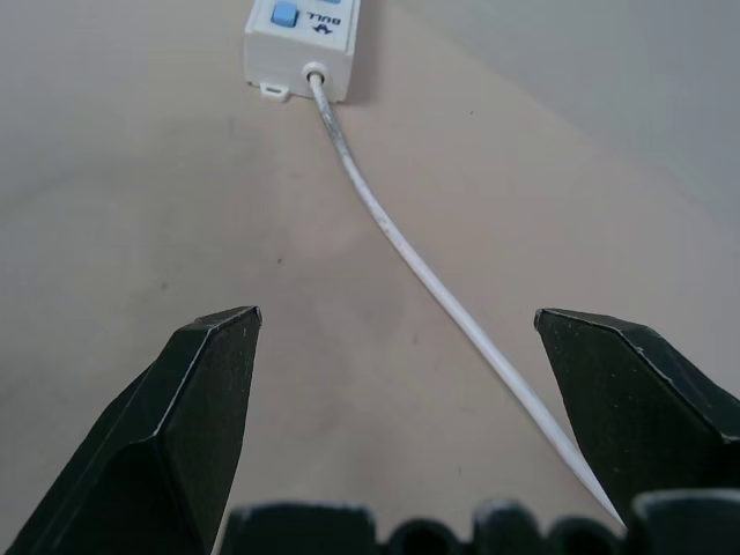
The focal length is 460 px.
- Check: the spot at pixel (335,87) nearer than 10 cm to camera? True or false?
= false
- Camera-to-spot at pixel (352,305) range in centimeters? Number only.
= 19
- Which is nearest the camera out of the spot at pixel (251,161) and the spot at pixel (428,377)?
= spot at pixel (428,377)
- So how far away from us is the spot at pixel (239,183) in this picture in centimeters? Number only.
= 21
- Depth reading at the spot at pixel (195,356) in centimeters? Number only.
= 7
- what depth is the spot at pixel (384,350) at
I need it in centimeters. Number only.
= 19
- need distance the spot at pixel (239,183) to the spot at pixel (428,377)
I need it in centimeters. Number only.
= 12
